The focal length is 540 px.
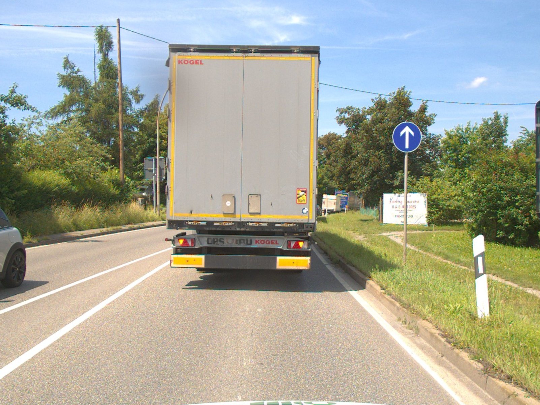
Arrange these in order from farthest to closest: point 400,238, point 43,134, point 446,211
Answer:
point 446,211
point 43,134
point 400,238

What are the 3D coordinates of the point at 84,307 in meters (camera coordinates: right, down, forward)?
(-2.57, 1.39, 7.51)

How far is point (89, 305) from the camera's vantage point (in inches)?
307

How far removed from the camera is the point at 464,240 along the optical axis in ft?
70.1

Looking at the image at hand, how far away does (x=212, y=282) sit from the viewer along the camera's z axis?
9.91m

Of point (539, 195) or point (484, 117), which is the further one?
point (484, 117)

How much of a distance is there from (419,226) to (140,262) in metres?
20.8

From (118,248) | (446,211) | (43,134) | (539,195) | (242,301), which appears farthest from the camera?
(446,211)

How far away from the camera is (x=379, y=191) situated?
39.1 meters

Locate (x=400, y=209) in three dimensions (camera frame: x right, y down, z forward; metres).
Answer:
(7.82, 0.40, 32.63)

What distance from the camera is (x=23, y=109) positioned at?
18.2 meters

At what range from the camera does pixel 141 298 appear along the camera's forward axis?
8.67 m

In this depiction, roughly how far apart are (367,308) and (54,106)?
38.1 meters

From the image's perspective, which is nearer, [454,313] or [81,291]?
[454,313]

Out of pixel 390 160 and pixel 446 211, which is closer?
pixel 446 211

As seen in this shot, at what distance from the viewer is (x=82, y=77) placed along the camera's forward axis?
4033 cm

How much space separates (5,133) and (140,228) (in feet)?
34.6

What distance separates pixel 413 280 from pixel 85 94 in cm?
3617

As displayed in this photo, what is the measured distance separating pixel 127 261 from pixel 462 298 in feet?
28.4

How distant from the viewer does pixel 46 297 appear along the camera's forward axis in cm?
842

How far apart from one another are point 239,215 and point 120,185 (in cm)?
2676

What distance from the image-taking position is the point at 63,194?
80.2 feet

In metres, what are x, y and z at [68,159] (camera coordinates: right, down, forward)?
(-9.79, -1.97, 26.33)
